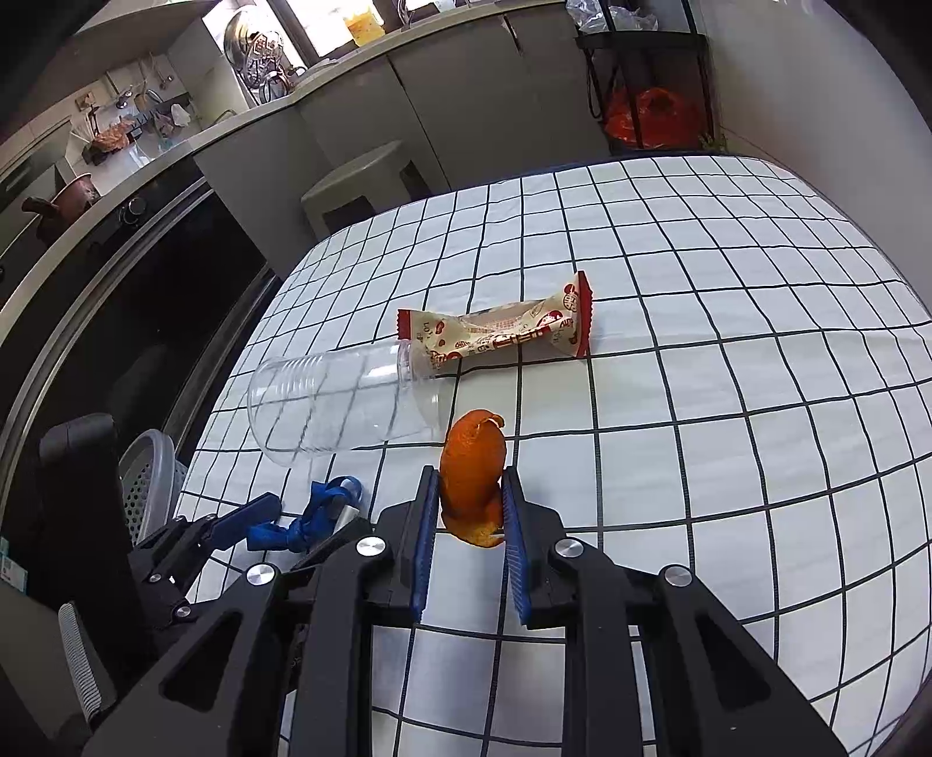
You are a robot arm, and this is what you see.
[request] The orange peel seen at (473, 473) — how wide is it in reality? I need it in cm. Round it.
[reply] 2 centimeters
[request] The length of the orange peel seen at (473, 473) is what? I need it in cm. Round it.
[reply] 5 centimeters
